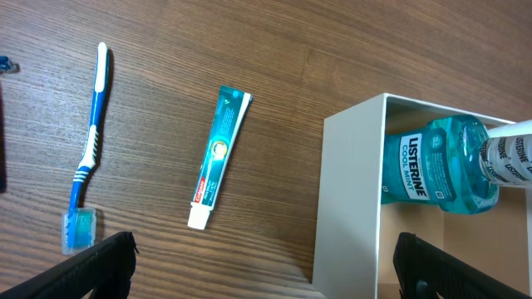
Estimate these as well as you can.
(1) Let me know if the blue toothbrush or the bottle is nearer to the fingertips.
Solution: The bottle.
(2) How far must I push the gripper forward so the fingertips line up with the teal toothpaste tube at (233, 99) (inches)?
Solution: 7.9 inches.
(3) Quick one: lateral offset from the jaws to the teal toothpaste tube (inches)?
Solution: 1.3 inches to the left.
